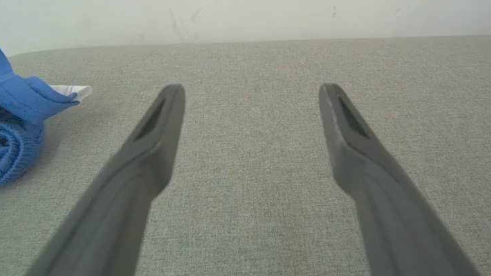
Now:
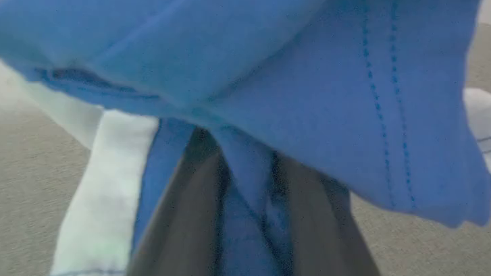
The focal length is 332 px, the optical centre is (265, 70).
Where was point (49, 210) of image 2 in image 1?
[222, 82]
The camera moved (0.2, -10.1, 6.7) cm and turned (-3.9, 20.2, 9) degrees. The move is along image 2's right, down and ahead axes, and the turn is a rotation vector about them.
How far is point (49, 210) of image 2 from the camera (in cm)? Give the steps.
In image 1: (222, 82)
Lens distortion: too large to triangulate
Estimated depth: about 24.9 cm
